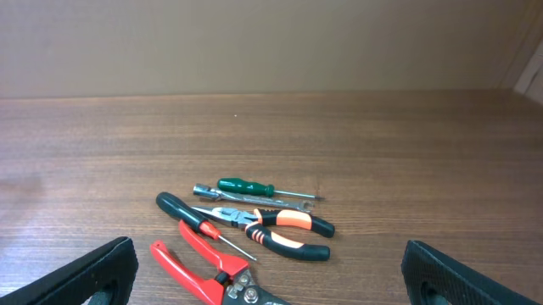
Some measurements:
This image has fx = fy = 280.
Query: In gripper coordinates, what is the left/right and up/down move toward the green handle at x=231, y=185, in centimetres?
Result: 4.9 cm left, then 11.0 cm down
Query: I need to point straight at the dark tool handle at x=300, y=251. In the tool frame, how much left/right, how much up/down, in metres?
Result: 0.030 m right, then 0.130 m down
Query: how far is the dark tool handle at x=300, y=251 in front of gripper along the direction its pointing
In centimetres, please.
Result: 13.3 cm
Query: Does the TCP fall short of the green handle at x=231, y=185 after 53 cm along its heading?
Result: no
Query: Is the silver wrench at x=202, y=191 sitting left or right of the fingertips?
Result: left
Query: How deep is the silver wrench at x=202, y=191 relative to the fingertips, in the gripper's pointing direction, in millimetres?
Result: 219 mm
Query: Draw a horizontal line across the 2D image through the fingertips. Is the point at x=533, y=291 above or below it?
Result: below
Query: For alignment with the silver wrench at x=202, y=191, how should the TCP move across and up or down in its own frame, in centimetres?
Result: 8.4 cm left, then 11.6 cm down
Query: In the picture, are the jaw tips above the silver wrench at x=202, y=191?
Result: no
